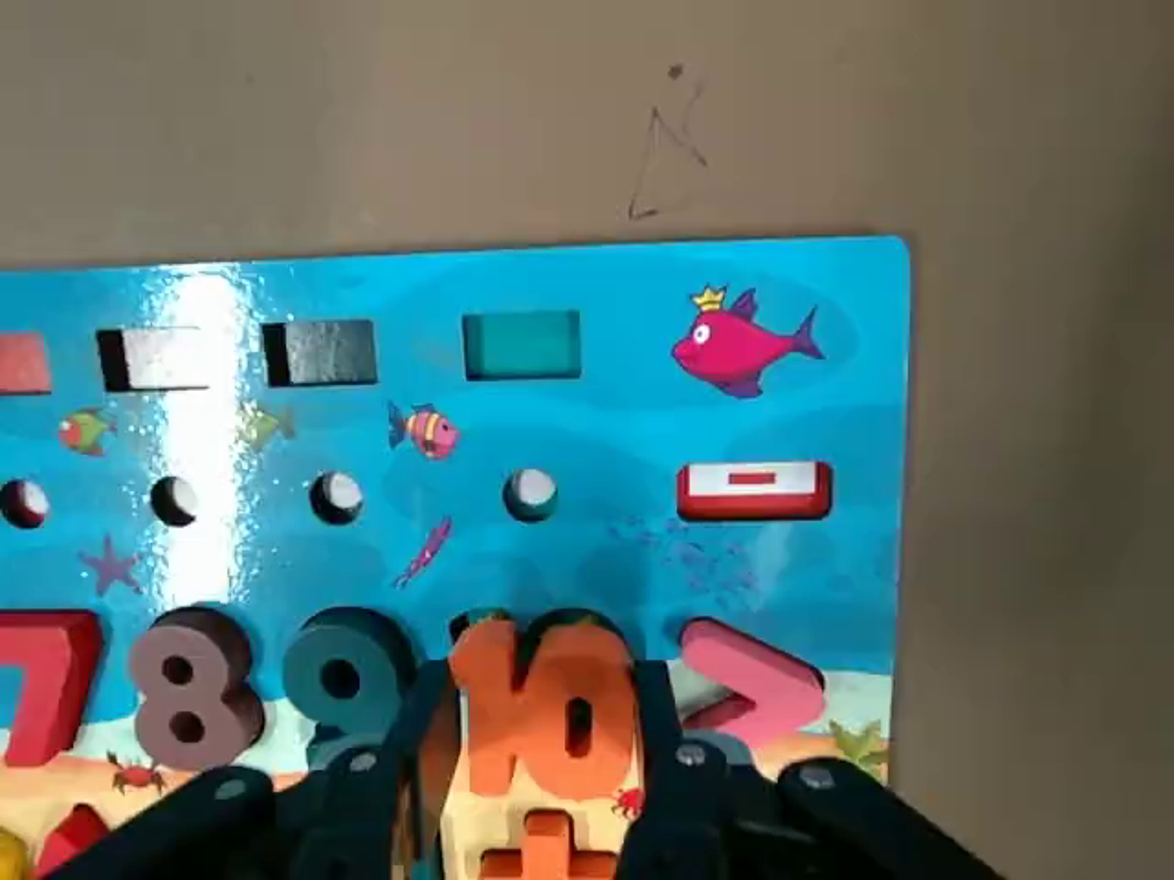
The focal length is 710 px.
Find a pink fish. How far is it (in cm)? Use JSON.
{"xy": [727, 349], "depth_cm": 14.7}
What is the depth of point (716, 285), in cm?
14.5
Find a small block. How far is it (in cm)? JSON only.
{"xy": [22, 349], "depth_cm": 15.8}
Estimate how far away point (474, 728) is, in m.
0.147
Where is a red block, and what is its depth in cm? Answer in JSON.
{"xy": [83, 825], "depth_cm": 17.7}
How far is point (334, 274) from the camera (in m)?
0.150
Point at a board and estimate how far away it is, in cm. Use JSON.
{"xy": [642, 435], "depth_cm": 15.1}
